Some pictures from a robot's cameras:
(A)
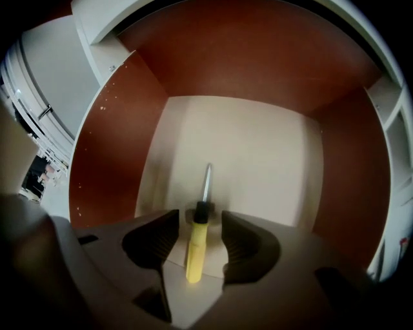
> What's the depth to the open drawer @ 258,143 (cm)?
11.5 centimetres
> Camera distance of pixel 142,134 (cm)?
13.1 centimetres
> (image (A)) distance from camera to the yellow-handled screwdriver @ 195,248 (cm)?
8.8 centimetres
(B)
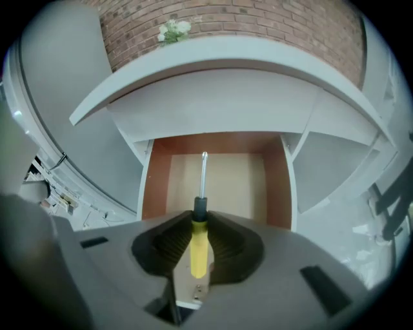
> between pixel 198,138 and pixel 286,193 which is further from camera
pixel 198,138
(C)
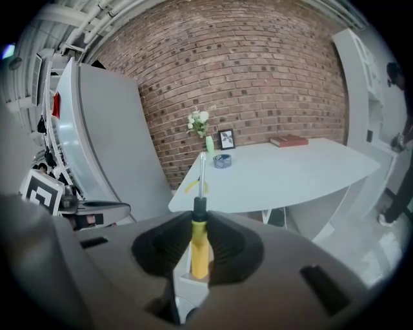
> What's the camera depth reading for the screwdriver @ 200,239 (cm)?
10.2 centimetres
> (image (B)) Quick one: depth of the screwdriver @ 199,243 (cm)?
10.3 centimetres
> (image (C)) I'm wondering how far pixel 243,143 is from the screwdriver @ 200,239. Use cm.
76.5 centimetres
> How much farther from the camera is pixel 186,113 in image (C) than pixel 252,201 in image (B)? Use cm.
47.9 centimetres
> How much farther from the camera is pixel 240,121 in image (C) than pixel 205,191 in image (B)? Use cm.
42.6 centimetres
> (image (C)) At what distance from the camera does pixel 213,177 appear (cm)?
41.2 centimetres
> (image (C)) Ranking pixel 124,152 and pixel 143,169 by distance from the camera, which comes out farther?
pixel 143,169
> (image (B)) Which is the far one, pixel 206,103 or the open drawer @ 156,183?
the open drawer @ 156,183
